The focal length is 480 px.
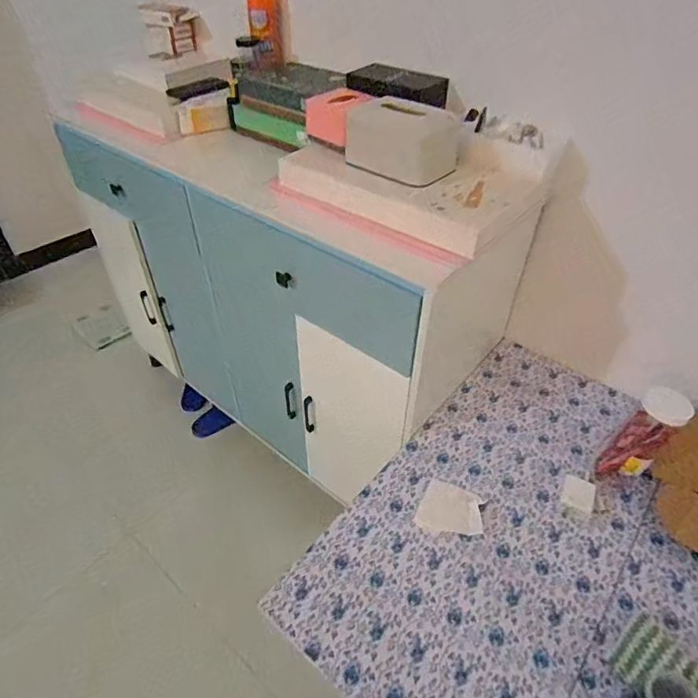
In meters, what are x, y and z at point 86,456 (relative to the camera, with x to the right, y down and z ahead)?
(-0.931, 0.381, 1.693)

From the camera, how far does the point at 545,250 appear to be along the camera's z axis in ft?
3.30

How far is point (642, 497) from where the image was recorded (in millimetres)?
832

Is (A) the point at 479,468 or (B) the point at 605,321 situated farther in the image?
(B) the point at 605,321

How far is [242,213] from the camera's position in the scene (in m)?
0.89

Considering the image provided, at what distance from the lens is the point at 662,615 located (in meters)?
0.69

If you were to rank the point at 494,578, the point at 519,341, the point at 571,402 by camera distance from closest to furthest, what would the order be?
the point at 494,578
the point at 571,402
the point at 519,341

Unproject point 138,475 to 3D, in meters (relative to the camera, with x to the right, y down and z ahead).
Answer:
(-0.867, 0.520, 1.966)

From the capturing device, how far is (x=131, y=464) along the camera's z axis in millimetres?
1975

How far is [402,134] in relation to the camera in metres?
0.80

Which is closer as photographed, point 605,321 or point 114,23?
point 605,321

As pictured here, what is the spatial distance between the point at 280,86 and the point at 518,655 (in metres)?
1.10

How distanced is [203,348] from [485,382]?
0.79 metres

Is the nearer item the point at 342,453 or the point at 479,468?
the point at 479,468

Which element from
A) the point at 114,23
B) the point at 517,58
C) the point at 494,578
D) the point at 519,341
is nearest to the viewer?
the point at 494,578

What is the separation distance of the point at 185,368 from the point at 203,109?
763 millimetres

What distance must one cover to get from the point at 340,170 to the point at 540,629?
0.81 metres

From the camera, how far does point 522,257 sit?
1.04m

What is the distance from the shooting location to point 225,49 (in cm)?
124.5

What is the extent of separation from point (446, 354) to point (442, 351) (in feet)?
0.04

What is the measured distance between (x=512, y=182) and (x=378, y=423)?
517 mm

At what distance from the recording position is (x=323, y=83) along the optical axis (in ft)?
3.26

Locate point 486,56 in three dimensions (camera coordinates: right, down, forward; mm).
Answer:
(243, -516, 840)
